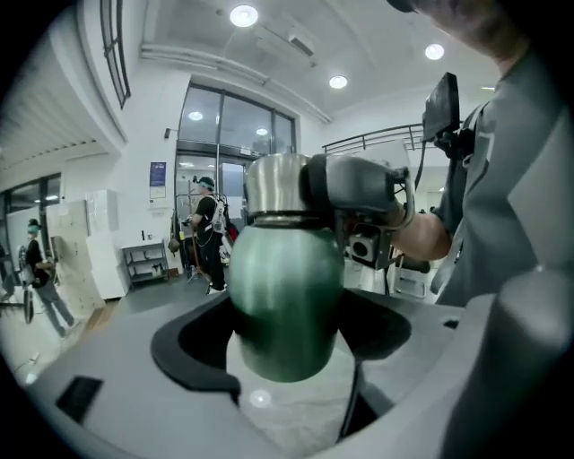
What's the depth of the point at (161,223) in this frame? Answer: 1.97 metres
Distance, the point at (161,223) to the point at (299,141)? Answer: 4.59 metres
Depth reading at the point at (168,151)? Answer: 1.87 metres
